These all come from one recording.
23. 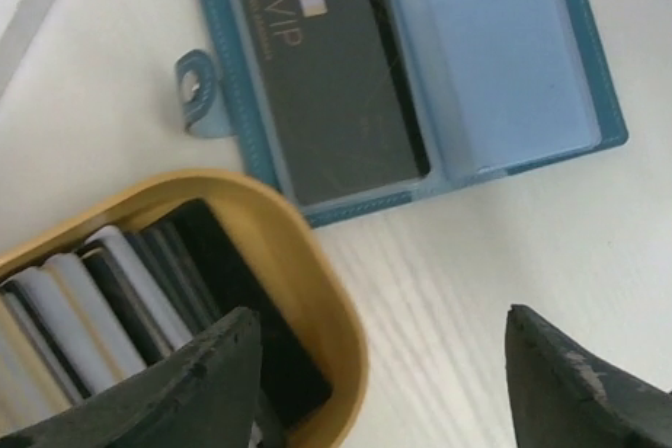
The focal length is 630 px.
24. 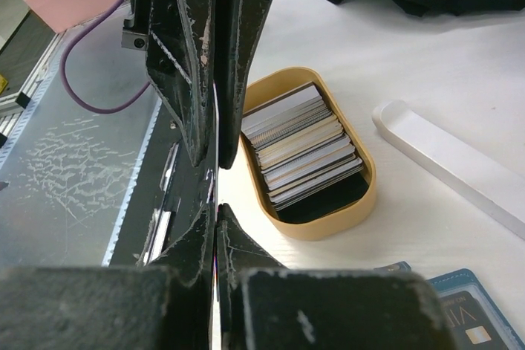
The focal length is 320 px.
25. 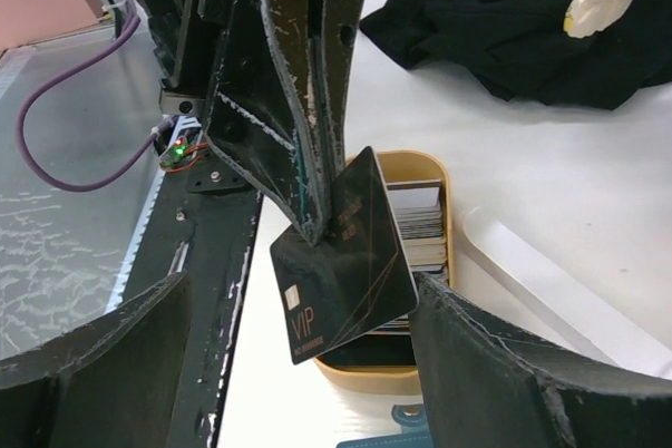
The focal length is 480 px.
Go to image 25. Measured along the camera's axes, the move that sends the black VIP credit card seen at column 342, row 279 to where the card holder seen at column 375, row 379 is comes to 3 cm to the right, 8 cm down and 13 cm forward.
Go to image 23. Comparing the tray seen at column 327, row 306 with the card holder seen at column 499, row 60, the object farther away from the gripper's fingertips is the card holder.
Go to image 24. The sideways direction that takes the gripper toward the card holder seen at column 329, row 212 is right.
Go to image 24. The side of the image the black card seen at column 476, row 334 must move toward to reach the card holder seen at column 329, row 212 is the left.
